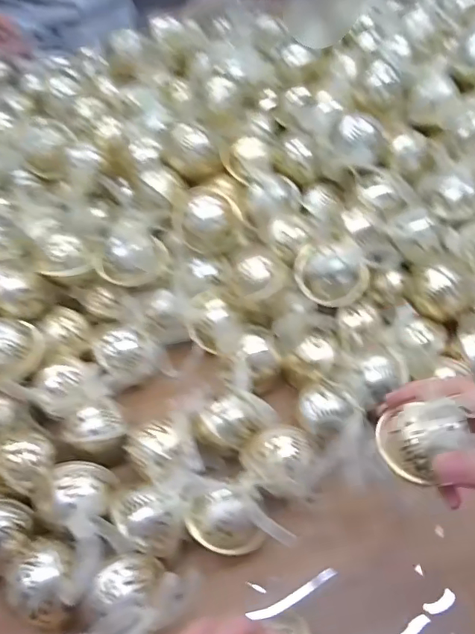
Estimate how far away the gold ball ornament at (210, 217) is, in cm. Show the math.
Edges: (210, 187), (210, 256)
Actual span ≈ 6.8 cm
Span in pixels = 256 - 187 = 69 px
Focal length ≈ 520 px
Distance from the camera = focal length · actual span / span in pixels = 520 · 6.8 / 69 = 51.2 cm
